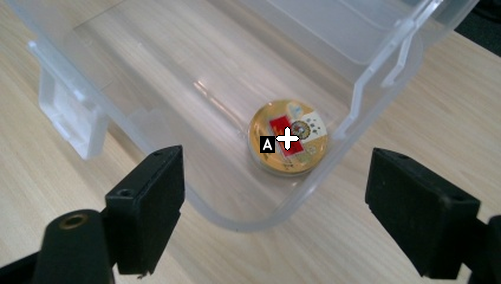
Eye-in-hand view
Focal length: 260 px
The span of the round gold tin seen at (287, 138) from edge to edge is 7 cm.
